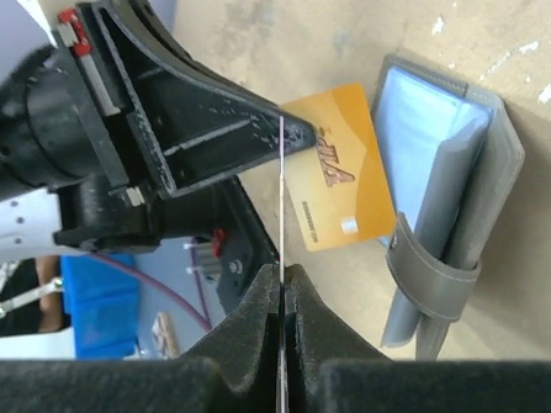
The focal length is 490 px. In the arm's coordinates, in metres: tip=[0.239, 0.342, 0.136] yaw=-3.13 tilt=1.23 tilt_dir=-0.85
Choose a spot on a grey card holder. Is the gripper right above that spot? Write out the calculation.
Grey card holder: at (433, 285)
Spot straight below the gripper: (415, 257)
Offset right in the picture: about 0.007 m
Offset up in the picture: about -0.009 m
Picture right, in the arm's axes = (cos(yaw), sin(yaw)) = (cos(-3.13), sin(-3.13)) = (-1.000, -0.012)
Picture up, in the arm's axes = (-sin(yaw), cos(yaw)) = (0.012, -1.000)
Move = offset right * picture right + offset up * picture up = 0.007 * (-1.000, -0.012) + (-0.009) * (0.012, -1.000) = (-0.007, 0.009) m
New position = tip + move = (0.239, 0.342) + (-0.007, 0.009) = (0.232, 0.351) m
Distance to move = sqrt((-0.007)^2 + 0.009^2) = 0.011 m
Lined up (within 0.02 m)? 0.011 < 0.02, so yes
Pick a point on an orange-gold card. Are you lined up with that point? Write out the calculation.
Orange-gold card: at (337, 184)
Spot straight below the gripper: (415, 257)
Offset right in the picture: about -0.094 m
Offset up in the picture: about 0.024 m
Picture right, in the arm's axes = (cos(yaw), sin(yaw)) = (cos(-3.13), sin(-3.13)) = (-1.000, -0.012)
Picture up, in the arm's axes = (-sin(yaw), cos(yaw)) = (0.012, -1.000)
Move = offset right * picture right + offset up * picture up = -0.094 * (-1.000, -0.012) + 0.024 * (0.012, -1.000) = (0.094, -0.023) m
New position = tip + move = (0.239, 0.342) + (0.094, -0.023) = (0.333, 0.319) m
Distance to move = sqrt(0.094^2 + (-0.023)^2) = 0.097 m
Lined up (within 0.02 m)? 0.097 >= 0.02, so no
